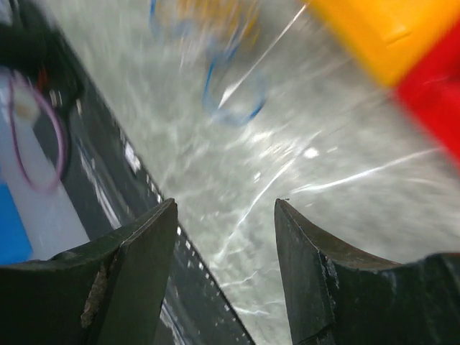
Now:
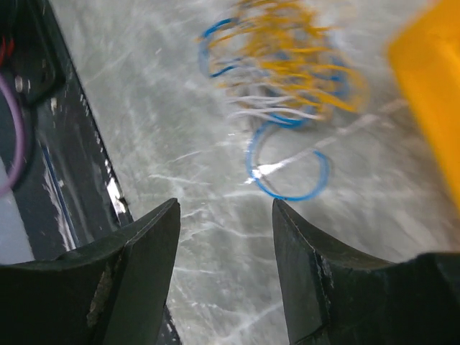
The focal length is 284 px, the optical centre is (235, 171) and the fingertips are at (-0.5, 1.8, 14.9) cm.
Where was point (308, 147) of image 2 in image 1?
[248, 68]
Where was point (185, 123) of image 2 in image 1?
[168, 83]
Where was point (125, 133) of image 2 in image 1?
[130, 107]
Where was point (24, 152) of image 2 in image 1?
[64, 150]
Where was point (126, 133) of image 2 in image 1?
[130, 106]
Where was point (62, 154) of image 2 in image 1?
[91, 141]
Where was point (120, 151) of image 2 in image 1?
[129, 121]
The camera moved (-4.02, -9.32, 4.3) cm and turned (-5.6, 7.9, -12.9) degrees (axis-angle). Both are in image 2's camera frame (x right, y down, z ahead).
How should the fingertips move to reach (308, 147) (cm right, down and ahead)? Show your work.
Match in image 1: (248, 68)
Lens distortion: small
With the camera's turn undone = (248, 68) rotated by (5.6, -7.9, 12.9) degrees = (236, 37)
Disparity in y = 37 - 147 = -110 px
Pixels from centre = 37 - 171 = -134 px
Depth = (focal length * move down - pixels from centre * move ahead) / disparity = (284 * (-9.32) - (-134) * 4.3) / (-110) = (-2646.88 - (-576.2)) / (-110) = -2070.68 / (-110) = 18.8 cm
Right of the camera = (x - centre x) * depth / focal length = (308 - 235) * 18.8 / 284 = 4.8 cm
Down from the camera = (y - centre y) * depth / focal length = (147 - 171) * 18.8 / 284 = -1.6 cm
Offset = (right, down, depth) - fingertips = (4.8, -1.6, 18.8) - (-0.5, 1.8, 14.9) = (5.3, -3.4, 3.9) cm
Between the fingers? no
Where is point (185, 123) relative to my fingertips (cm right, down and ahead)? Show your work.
Match in image 1: (168, 83)
Lens distortion: small
With the camera's turn undone = (168, 83) rotated by (5.6, -7.9, 12.9) degrees = (149, 29)
Disparity in y = 29 - 123 = -94 px
Pixels from centre = 29 - 171 = -142 px
Depth = (focal length * move down - pixels from centre * move ahead) / disparity = (284 * (-9.32) - (-142) * 4.3) / (-94) = (-2646.88 - (-610.6)) / (-94) = -2036.28 / (-94) = 21.7 cm
Right of the camera = (x - centre x) * depth / focal length = (185 - 235) * 21.7 / 284 = -3.8 cm
Down from the camera = (y - centre y) * depth / focal length = (123 - 171) * 21.7 / 284 = -3.7 cm
Offset = (right, down, depth) - fingertips = (-3.8, -3.7, 21.7) - (-0.5, 1.8, 14.9) = (-3.3, -5.5, 6.8) cm
Between the fingers? no
